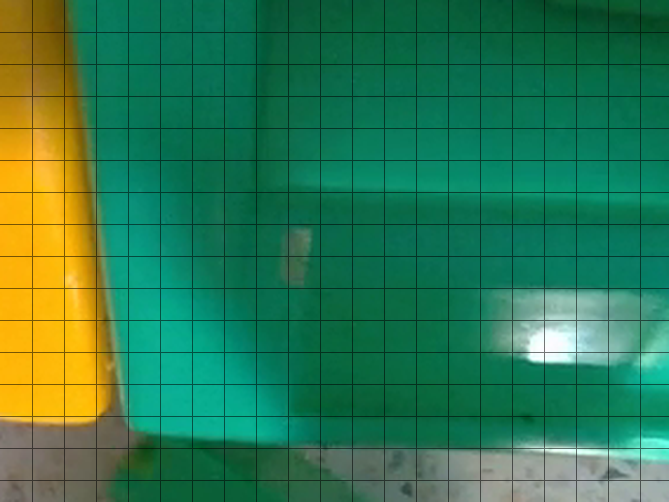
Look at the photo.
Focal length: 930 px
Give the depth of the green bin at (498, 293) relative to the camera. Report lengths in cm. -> About 7.4 cm
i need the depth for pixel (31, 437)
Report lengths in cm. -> About 11.6 cm
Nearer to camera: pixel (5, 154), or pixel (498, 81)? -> Pixel (5, 154)
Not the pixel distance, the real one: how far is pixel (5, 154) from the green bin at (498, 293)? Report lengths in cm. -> About 3.8 cm
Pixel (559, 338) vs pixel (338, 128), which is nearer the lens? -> Pixel (559, 338)
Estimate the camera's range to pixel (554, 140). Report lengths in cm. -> About 11.7 cm
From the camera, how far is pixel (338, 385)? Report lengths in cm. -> About 8.0 cm
